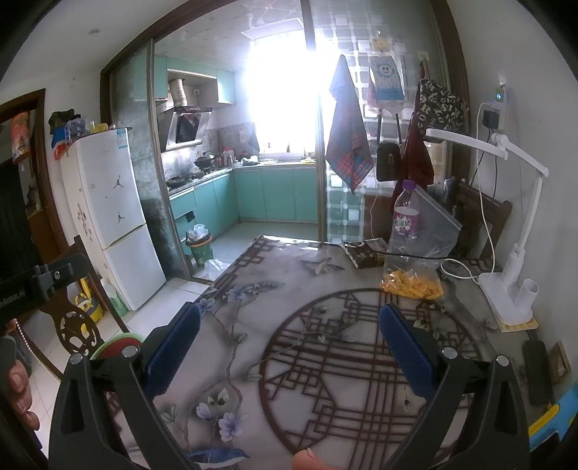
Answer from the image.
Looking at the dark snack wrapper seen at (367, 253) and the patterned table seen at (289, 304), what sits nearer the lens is the patterned table.
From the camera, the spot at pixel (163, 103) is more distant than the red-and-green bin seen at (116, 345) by 1323 mm.
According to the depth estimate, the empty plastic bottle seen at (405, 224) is 472 mm from the camera.
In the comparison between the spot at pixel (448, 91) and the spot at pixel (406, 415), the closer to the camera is the spot at pixel (406, 415).
